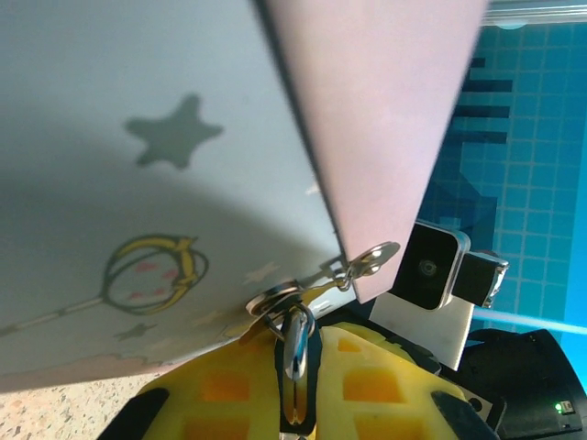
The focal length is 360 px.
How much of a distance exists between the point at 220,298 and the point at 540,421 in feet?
0.745

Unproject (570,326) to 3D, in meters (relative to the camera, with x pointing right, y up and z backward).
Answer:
(0.430, -0.166, -0.547)

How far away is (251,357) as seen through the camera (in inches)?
2.93

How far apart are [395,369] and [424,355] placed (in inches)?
3.94

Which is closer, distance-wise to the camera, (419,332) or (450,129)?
(419,332)

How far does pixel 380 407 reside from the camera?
0.198 ft

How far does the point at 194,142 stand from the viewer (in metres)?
0.036

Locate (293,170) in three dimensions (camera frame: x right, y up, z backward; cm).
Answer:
(0.0, 0.6, -4.7)

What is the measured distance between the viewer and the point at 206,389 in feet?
0.214

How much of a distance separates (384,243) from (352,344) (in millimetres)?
25

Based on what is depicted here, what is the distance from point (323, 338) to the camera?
3.27 inches

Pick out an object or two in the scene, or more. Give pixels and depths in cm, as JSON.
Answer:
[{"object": "silver shackle", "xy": [295, 344], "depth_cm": 6.9}, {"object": "metal hasp", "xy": [367, 261], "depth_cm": 8.7}]

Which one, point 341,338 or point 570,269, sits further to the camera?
point 570,269

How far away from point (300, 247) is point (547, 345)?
8.87 inches

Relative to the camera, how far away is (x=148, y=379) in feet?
0.695

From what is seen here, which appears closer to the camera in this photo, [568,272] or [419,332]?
[419,332]

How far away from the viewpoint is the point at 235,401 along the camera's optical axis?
6.1 cm

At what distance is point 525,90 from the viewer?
22.66 inches
